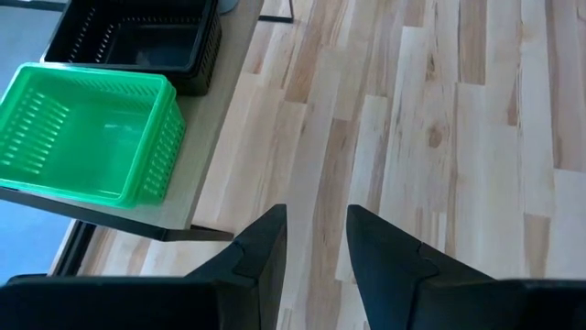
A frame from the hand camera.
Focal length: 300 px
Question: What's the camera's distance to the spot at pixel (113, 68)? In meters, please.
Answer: 0.287 m

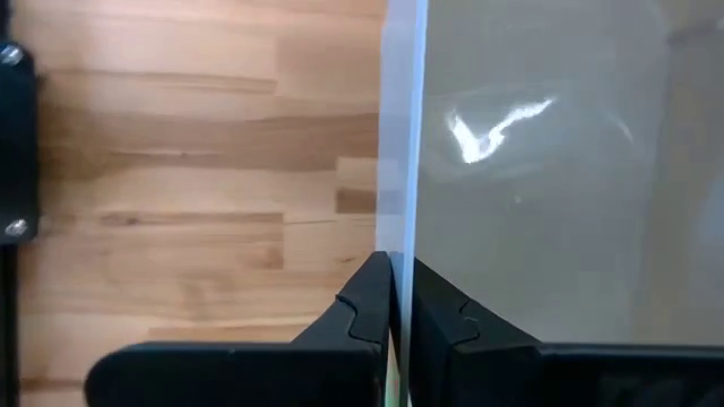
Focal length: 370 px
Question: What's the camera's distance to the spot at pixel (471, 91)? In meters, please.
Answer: 0.230 m

